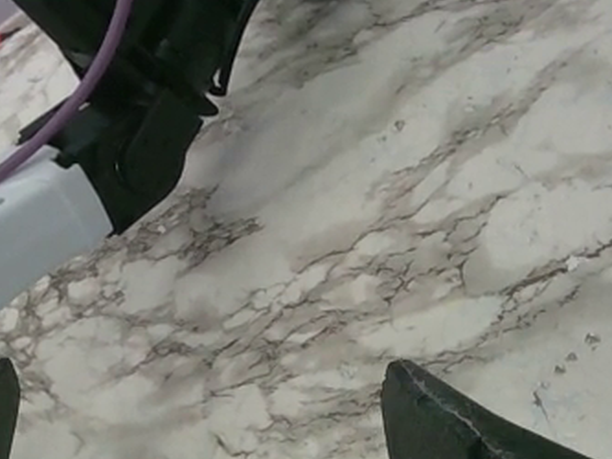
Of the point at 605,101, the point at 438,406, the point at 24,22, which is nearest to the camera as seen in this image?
the point at 438,406

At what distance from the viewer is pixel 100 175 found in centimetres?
38.2

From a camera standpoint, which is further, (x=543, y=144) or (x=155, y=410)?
(x=155, y=410)

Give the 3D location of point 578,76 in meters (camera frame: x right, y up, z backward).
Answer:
(0.135, 0.076, -0.382)

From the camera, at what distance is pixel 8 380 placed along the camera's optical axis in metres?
0.14

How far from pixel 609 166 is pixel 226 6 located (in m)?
0.22

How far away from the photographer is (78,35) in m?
0.37

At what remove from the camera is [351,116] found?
455mm

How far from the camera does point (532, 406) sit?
329 millimetres

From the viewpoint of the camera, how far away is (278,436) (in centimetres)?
39.2

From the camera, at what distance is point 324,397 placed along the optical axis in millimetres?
387

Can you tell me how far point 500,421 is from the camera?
109 millimetres

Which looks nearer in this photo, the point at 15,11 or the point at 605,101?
the point at 605,101

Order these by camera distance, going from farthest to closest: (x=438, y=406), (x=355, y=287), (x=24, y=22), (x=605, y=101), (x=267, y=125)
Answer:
(x=24, y=22) > (x=267, y=125) > (x=355, y=287) > (x=605, y=101) > (x=438, y=406)

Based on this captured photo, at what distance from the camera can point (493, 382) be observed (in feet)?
1.12

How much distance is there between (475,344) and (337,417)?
0.08m

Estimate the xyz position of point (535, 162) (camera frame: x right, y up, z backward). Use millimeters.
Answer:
(113, 33, -376)

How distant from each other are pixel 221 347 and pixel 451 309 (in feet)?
0.48

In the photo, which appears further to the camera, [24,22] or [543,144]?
[24,22]

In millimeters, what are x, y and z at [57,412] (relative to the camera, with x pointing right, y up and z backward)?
(-179, -132, -498)

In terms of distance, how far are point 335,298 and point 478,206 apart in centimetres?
9.1

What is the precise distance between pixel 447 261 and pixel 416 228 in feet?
0.09

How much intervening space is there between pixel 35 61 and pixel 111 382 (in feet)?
1.28
